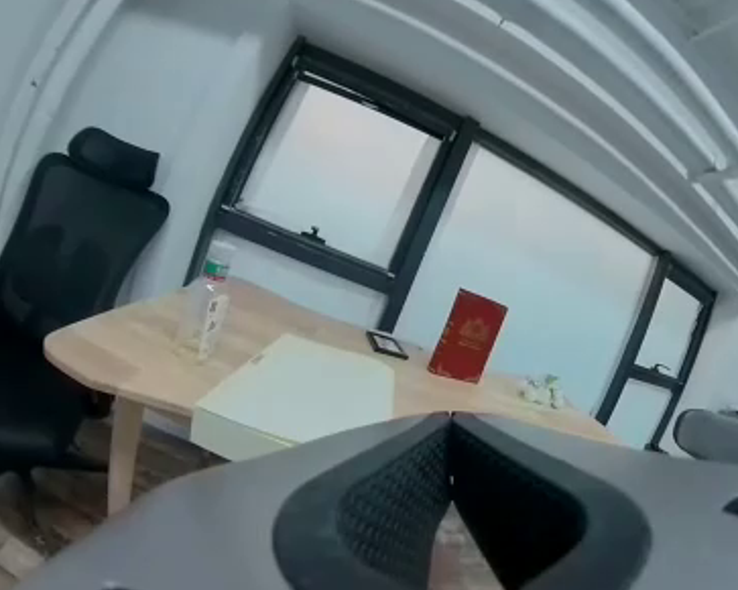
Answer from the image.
point <716, 255> depth (from camera):
1194 millimeters
sensor-to-point <497, 62> distance:
984 millimeters
distance from camera to point <627, 110>:
836 millimeters
point <629, 108> distance from viewpoint:
817 millimeters
point <436, 383> depth (from camera):
821 millimeters
